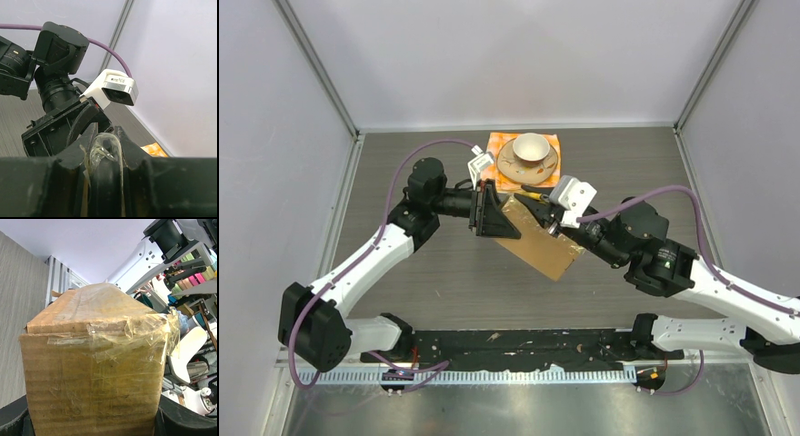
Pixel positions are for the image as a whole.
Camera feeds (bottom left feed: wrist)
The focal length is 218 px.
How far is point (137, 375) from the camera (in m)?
0.08
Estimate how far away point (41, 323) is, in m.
0.07
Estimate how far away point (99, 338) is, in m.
0.07
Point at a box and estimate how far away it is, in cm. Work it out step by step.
Location: (95, 379)
Opposite edges: (25, 383), (161, 383)
Apparent size = 161 - 25 = 136 px
Real size: about 5.1 cm
Depth = focal length * real size / apparent size = 218 * 5.1 / 136 = 8.2 cm
